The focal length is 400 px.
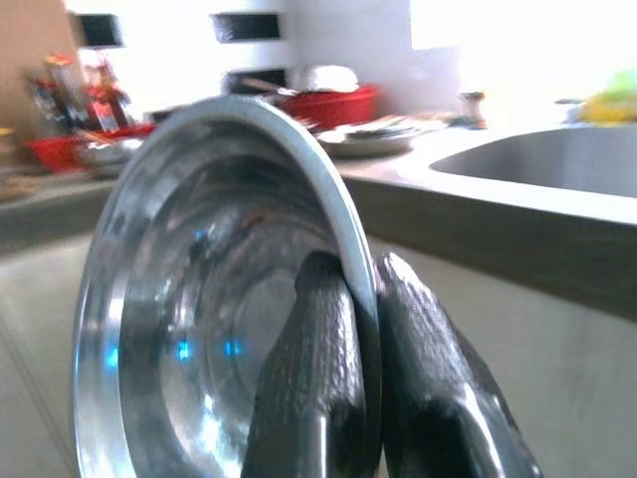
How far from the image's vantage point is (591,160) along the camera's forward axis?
75.2cm

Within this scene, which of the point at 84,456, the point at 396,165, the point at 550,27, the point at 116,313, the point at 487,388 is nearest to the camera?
the point at 487,388

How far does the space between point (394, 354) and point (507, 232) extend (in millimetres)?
374

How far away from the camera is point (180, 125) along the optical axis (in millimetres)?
132

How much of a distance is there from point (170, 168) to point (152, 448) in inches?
4.34

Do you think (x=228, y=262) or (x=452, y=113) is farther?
(x=452, y=113)

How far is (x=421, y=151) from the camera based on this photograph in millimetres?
691

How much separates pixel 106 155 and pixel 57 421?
567 mm

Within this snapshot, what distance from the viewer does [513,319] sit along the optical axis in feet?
1.459

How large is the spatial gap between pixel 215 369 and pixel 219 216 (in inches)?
2.47

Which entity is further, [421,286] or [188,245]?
[188,245]

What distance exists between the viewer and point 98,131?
1074 mm

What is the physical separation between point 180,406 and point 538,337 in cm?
39.2

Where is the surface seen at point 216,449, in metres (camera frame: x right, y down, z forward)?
(-0.039, 0.083, 0.154)

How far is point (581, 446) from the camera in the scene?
1.415 ft

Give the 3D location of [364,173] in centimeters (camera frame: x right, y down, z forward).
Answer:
(6.7, -8.5, 57.8)

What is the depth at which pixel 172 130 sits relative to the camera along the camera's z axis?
13.5 centimetres

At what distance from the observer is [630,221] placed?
0.312m

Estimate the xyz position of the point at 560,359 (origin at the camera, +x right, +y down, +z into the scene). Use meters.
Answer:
(0.251, 0.130, 0.415)

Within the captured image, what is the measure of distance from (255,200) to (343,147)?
562 mm

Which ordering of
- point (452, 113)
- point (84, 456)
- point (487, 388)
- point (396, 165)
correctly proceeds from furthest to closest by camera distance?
point (452, 113), point (396, 165), point (84, 456), point (487, 388)

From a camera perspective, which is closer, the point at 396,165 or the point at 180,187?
the point at 180,187

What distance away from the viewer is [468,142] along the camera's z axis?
2.362 feet
